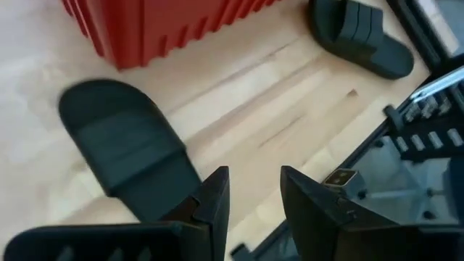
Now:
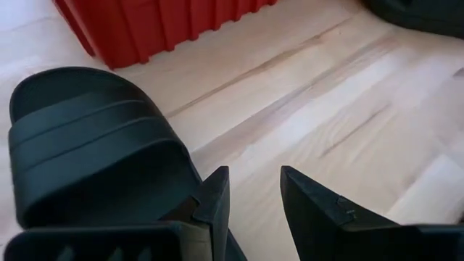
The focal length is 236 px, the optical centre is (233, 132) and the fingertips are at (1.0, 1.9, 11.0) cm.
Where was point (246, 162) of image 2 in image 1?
[214, 150]
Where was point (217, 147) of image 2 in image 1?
[196, 140]
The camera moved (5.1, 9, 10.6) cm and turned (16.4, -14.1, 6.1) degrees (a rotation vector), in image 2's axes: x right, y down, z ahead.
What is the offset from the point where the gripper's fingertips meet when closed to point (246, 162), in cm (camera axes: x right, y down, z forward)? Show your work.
Same point in image 1: (214, 150)
Lens distortion: small
Without the rotation = (214, 150) rotated by (-16.4, 14.1, -6.1) degrees = (280, 221)
Parallax in y = 221 - 162 = 59 px
Pixels from centre = 221 - 132 = 89 px
Depth = (focal length * move down - pixels from centre * move ahead) / parallax = (236 * 9 - 89 * 10.6) / 59 = (2124 - 943.4) / 59 = 1180.6 / 59 = 20.0 cm
Right of the camera = (x - centre x) * depth / focal length = (246 - 233) * 20.0 / 236 = 1.1 cm
Down from the camera = (y - centre y) * depth / focal length = (162 - 132) * 20.0 / 236 = 2.5 cm
Offset = (right, down, depth) - fingertips = (1.1, 2.5, 20.0) - (1.0, 1.9, 11.0) = (0.1, 0.6, 9.0) cm
Between the fingers? no
